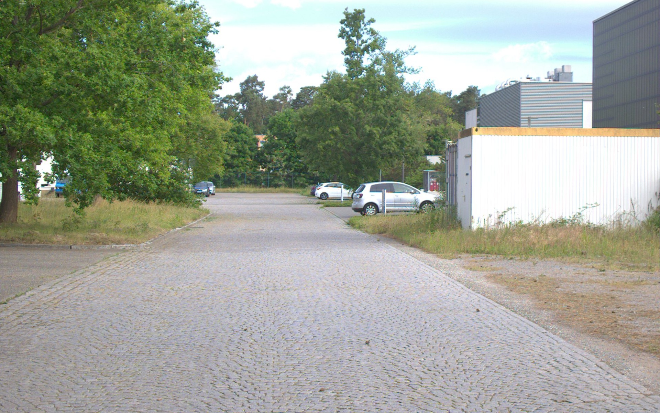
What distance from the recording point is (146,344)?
441 inches

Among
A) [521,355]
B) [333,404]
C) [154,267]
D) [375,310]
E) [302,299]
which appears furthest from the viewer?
[154,267]

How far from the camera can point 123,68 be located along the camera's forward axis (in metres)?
25.9

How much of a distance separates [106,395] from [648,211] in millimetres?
21950

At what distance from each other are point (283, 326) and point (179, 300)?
316cm

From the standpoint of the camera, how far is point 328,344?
36.0 feet

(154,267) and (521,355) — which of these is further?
(154,267)

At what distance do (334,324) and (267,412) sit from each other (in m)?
4.75

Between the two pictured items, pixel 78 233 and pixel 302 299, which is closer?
pixel 302 299

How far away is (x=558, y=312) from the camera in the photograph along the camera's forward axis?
13980mm

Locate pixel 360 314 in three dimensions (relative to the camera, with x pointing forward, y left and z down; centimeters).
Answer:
(1348, -37, 127)

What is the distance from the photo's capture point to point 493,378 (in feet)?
30.5

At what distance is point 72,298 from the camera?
50.9 feet

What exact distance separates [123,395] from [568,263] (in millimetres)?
14396

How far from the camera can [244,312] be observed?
45.3 feet

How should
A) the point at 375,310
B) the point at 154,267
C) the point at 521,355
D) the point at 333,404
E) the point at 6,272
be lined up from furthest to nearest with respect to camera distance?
the point at 154,267, the point at 6,272, the point at 375,310, the point at 521,355, the point at 333,404

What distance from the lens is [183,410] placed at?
26.3ft

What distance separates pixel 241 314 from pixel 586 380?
513cm

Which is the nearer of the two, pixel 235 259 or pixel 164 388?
pixel 164 388

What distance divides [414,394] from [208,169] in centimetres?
4751

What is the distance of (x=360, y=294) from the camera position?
1612 centimetres

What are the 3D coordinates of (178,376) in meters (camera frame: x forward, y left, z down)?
(9.24, 1.17, 1.35)

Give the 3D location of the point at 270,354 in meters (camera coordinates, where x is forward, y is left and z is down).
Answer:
(10.38, 0.51, 1.33)
